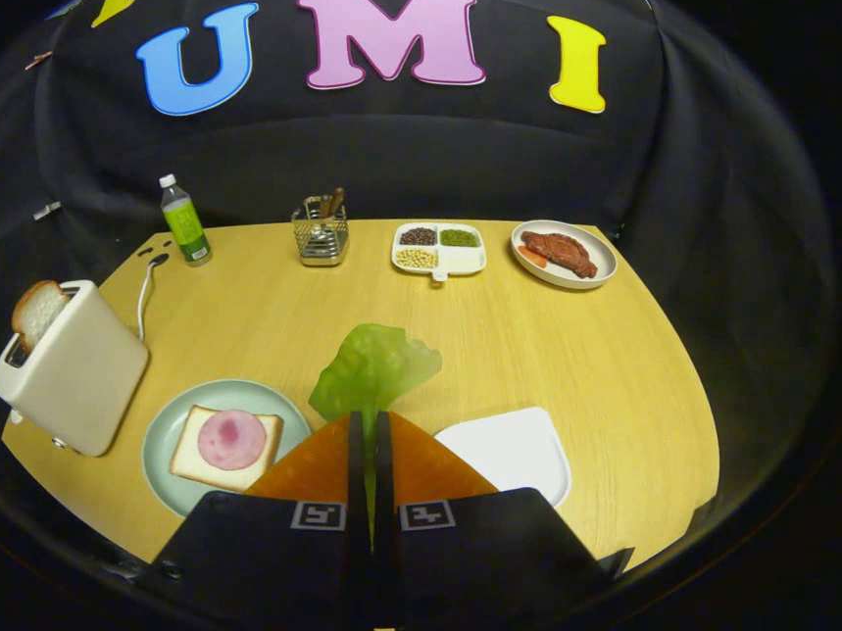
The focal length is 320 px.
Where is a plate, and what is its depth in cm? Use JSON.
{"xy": [166, 435], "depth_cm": 27.3}
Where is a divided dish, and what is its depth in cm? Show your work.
Position in the image: (440, 251)
Endpoints: (391, 252), (485, 252)
Span in pixels = 485 - 391 = 94 px
Physical span ≈ 16.3 cm
Depth = focal length * physical span / span in pixels = 320 * 16.3 / 94 = 55.5 cm
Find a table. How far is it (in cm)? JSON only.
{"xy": [522, 347], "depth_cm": 37.2}
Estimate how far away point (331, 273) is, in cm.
54.6
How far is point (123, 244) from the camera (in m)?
0.832
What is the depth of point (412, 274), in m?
0.521
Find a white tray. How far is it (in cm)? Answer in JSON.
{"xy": [513, 450], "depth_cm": 25.4}
